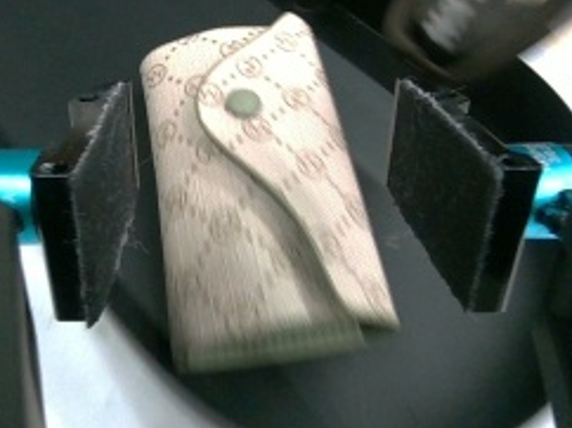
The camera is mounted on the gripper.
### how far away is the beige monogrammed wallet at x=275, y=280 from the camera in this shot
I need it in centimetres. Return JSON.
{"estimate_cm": 12.4}

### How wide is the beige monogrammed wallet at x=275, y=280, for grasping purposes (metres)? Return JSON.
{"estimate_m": 0.054}

